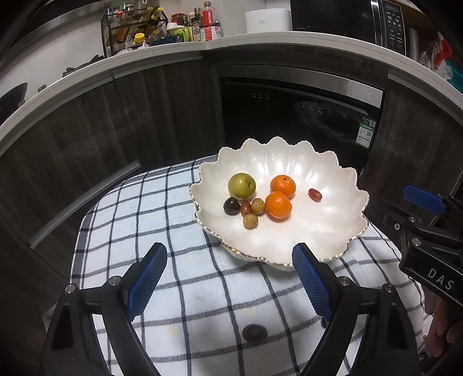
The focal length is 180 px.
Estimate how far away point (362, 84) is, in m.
0.284
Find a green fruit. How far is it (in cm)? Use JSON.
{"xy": [241, 185], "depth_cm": 29.7}
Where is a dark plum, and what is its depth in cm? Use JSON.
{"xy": [231, 205], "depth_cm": 28.7}
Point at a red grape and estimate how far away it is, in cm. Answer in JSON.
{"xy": [315, 194], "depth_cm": 30.0}
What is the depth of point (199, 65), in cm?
55.7
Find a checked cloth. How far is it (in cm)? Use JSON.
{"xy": [139, 219], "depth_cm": 31.1}
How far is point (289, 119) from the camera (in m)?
0.523
